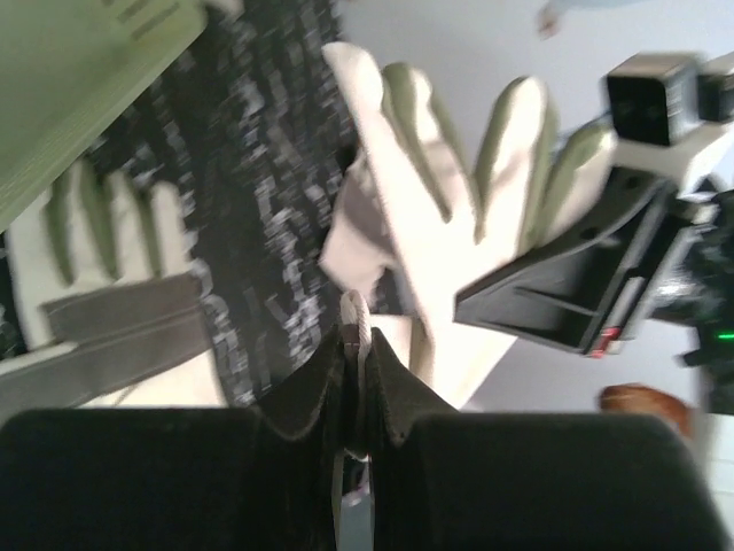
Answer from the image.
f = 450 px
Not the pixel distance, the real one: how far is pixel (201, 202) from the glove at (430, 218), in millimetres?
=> Approximately 306 mm.
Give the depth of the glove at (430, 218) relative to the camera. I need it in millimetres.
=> Approximately 199 mm.
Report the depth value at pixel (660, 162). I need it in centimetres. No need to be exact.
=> Approximately 24 cm.
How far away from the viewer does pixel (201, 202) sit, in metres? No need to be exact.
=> Approximately 0.44 m.
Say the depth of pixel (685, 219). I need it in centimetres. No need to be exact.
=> Approximately 22 cm.
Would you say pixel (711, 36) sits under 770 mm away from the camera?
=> Yes.
